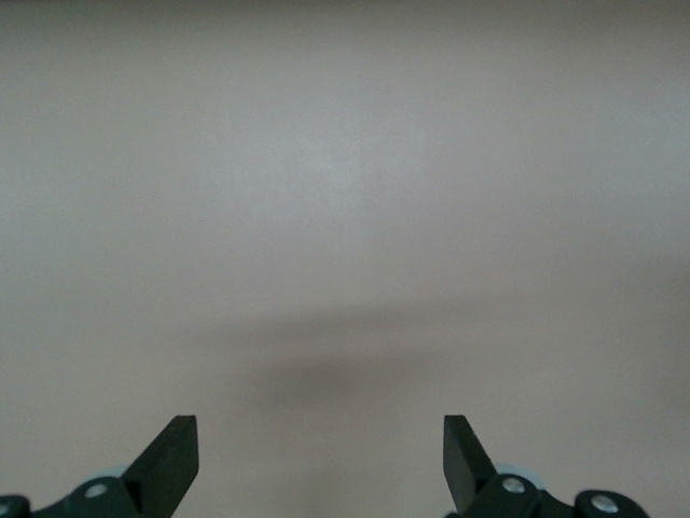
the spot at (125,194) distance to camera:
57.6 centimeters
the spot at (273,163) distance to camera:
57.9 centimeters
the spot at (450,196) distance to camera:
59.0 centimeters
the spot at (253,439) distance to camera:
61.4 centimeters
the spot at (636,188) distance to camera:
59.7 centimeters
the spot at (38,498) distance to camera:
61.0 centimeters
